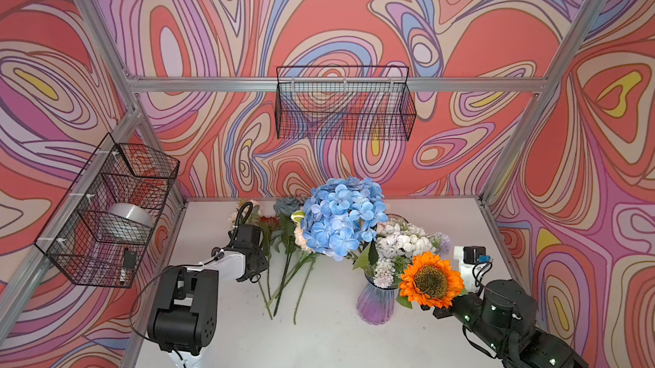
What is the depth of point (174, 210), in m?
1.248
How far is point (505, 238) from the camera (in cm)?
117.6
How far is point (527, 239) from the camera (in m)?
1.040
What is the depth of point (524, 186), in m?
1.060
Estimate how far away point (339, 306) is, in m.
0.940
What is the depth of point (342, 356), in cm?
86.0
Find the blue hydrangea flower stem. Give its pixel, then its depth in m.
(338, 212), 0.557 m
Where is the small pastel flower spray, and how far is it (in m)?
(299, 216), 0.642 m
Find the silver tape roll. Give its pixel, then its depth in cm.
(124, 222), 71.2 cm
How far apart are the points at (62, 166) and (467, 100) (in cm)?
110.8
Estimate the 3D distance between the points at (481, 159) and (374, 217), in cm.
82.0
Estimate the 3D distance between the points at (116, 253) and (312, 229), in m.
0.507
